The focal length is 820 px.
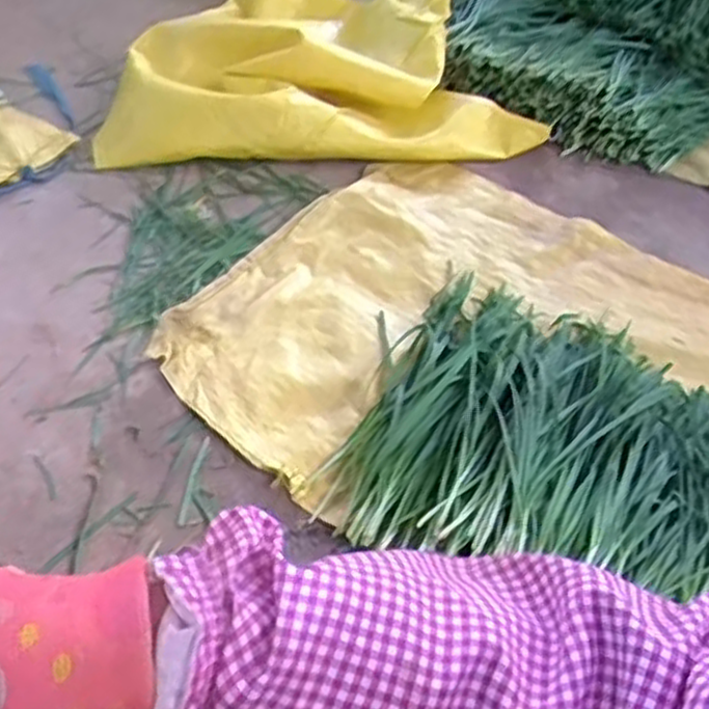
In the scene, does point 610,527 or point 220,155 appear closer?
point 610,527

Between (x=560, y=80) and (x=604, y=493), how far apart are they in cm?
70.5

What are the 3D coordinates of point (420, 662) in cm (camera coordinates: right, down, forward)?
(2.4, 11.2, 30.1)

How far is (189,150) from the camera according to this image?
1227mm

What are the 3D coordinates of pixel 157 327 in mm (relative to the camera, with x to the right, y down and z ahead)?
(-239, -33, 1002)

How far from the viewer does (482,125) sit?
4.044ft

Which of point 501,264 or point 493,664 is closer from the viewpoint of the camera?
point 493,664

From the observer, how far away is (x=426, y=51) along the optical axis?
1245 mm

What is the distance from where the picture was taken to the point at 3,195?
1172 millimetres

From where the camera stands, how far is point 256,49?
119.8cm

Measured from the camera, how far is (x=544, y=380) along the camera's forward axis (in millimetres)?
859

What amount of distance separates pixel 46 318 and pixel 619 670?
875 millimetres

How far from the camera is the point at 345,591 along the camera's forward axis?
0.983 feet

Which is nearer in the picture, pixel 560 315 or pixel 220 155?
pixel 560 315

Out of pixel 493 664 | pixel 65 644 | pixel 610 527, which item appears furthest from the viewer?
pixel 610 527

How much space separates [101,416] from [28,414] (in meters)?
0.083

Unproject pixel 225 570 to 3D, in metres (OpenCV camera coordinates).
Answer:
(-0.046, 0.077, 0.296)

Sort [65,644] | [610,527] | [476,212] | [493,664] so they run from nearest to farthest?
[65,644], [493,664], [610,527], [476,212]

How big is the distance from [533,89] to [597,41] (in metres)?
0.131

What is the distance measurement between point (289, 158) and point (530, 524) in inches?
27.00

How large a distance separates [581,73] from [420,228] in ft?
1.190

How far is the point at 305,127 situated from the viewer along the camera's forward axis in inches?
45.38

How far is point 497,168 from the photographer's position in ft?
3.998
